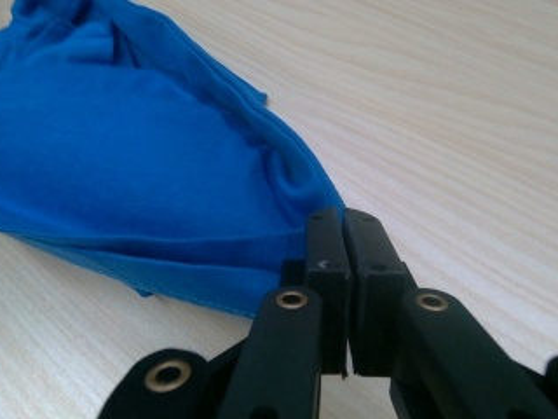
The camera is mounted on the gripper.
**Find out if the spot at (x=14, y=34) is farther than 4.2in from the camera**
yes

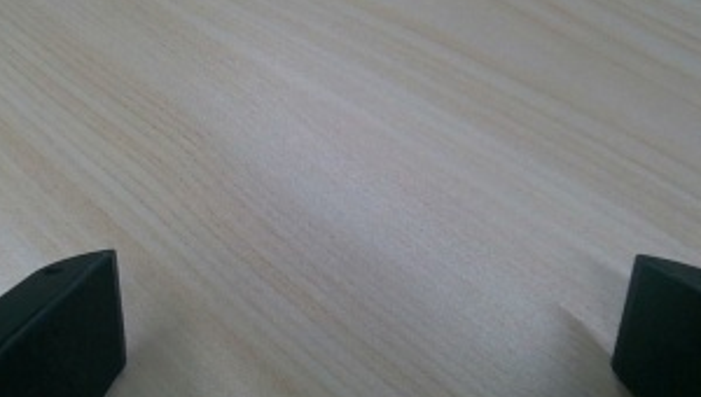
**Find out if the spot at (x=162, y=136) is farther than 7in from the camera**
no

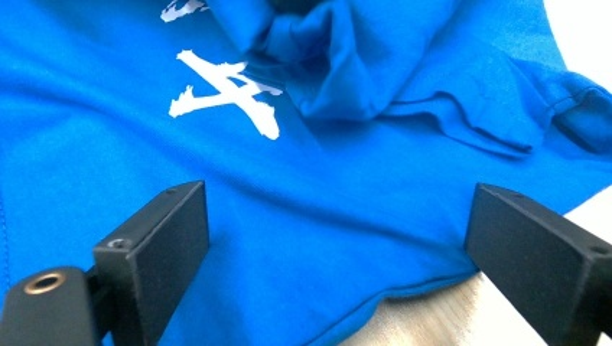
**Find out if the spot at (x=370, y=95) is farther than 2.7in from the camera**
yes

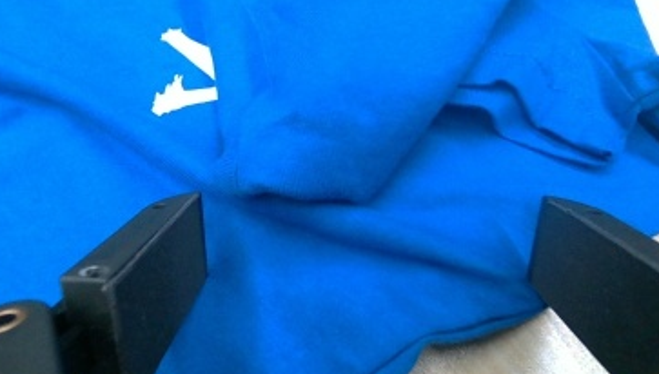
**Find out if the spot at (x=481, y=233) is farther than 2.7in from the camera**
yes

